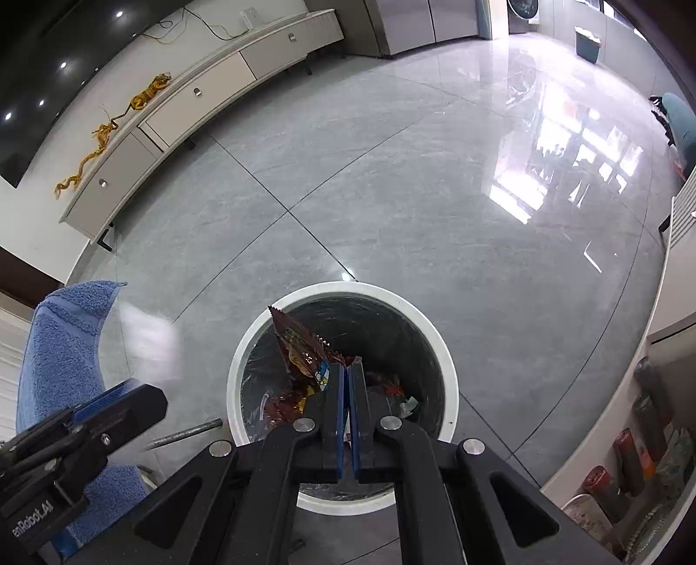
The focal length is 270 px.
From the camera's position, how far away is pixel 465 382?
1.505 ft

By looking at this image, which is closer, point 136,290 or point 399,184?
point 399,184

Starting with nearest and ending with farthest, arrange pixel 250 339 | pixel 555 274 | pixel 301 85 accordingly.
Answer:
pixel 250 339 < pixel 555 274 < pixel 301 85

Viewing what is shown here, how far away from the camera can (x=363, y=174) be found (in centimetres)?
70.2

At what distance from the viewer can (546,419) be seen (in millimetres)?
381

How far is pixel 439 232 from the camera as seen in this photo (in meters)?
0.579

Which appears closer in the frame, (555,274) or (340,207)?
(555,274)

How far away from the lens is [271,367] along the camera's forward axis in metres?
0.345

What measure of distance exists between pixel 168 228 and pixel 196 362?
632 millimetres

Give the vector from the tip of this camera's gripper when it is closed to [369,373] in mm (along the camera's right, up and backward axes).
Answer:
(39, -78, -293)

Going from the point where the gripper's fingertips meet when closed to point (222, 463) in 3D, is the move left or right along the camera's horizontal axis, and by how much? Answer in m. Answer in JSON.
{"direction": "left", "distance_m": 0.035}

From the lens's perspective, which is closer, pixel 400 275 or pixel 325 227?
pixel 400 275

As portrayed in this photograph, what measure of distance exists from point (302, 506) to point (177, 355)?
2.089ft

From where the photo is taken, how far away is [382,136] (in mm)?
747

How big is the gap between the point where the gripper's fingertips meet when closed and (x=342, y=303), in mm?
190

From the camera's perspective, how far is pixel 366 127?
785 millimetres

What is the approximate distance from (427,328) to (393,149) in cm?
67.7

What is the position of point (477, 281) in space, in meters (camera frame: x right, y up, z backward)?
(0.285, 0.046, -0.518)

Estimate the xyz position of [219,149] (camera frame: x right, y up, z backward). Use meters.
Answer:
(-0.588, 0.730, -1.016)

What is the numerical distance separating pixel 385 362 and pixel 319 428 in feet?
1.073

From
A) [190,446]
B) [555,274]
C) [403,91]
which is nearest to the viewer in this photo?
[555,274]

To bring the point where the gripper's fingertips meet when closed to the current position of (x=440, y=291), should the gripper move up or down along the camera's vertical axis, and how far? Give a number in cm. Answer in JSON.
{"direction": "up", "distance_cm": 6.0}

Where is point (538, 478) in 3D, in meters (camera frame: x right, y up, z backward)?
(0.388, -0.350, -0.337)

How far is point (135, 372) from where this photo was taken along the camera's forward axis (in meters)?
0.700

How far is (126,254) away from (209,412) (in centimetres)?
98.1

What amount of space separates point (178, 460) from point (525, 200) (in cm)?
117.5

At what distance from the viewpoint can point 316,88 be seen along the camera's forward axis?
1.007m
